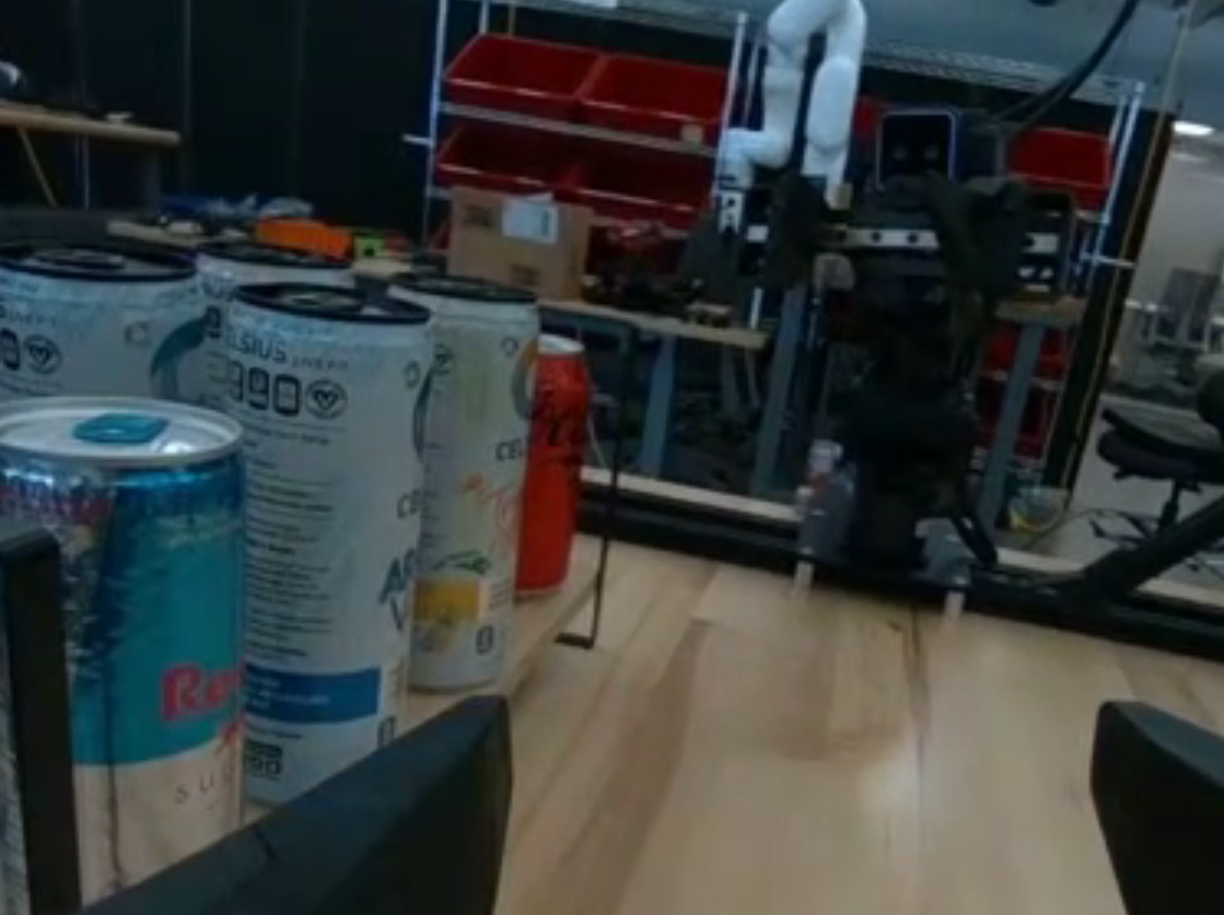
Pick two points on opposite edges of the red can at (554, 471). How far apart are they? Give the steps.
Real span: about 12.2 cm
Opposite edges: (543, 590), (567, 339)
Span in the image = sqrt((567 - 543)^2 + (590 - 339)^2) = 252 px
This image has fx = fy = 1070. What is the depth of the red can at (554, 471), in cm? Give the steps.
Distance from the camera = focal length * real span / span in the image = 1070 * 12.2 / 252 = 51.8 cm
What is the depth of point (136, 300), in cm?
29.7
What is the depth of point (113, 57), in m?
4.110
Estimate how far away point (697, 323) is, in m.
3.040
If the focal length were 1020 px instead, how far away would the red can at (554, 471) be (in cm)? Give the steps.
Distance from the camera = focal length * real span / span in the image = 1020 * 12.2 / 252 = 49.4 cm
